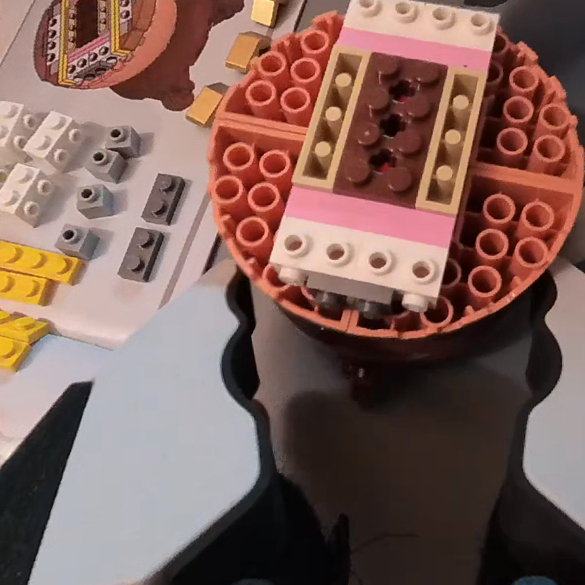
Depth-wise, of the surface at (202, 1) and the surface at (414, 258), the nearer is the surface at (414, 258).
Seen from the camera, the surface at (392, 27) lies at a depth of 11.6 cm.
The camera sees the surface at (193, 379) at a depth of 9.4 cm.
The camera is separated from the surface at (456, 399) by 14.8 cm.
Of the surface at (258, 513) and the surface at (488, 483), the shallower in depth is the surface at (258, 513).
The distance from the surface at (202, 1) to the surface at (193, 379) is 16.6 cm.
